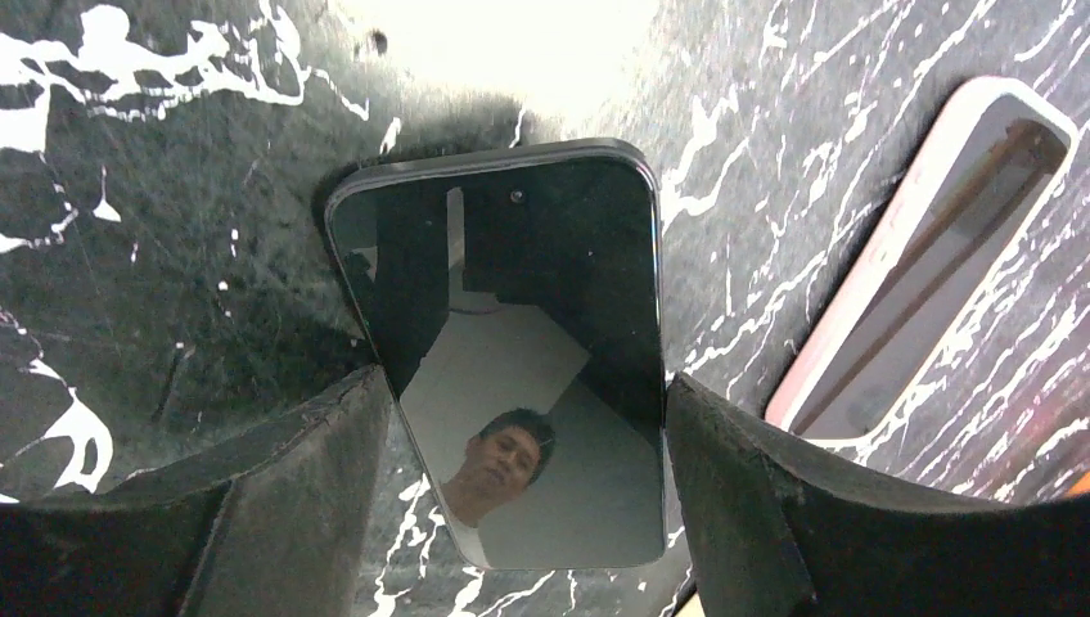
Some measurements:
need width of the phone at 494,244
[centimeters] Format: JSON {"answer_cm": 7.0}
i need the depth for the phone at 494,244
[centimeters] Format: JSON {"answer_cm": 12.4}
